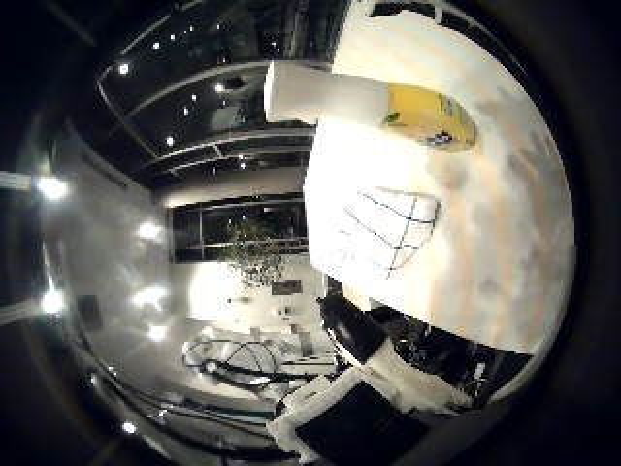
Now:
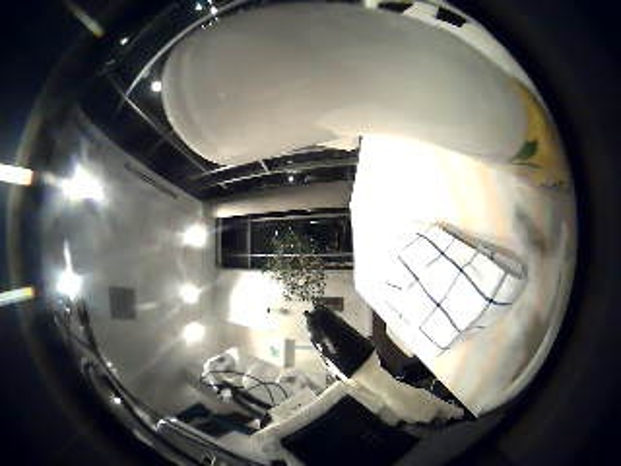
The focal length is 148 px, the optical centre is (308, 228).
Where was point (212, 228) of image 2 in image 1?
[163, 219]
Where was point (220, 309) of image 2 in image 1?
[180, 306]
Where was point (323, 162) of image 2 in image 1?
[276, 147]
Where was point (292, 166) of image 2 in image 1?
[246, 150]
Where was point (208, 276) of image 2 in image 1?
[164, 272]
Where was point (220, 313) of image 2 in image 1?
[181, 310]
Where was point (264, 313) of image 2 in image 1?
[226, 304]
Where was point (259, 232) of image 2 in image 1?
[211, 221]
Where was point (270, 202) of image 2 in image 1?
[222, 190]
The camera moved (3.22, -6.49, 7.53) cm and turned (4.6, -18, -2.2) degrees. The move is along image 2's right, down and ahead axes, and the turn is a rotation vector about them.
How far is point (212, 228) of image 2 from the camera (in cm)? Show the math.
Match in image 1: (163, 219)
Lens distortion: too large to triangulate
Depth by eye ≈ 351.4 cm
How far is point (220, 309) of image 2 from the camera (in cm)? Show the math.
Match in image 1: (180, 306)
Lens distortion: too large to triangulate
Depth by eye ≈ 311.5 cm
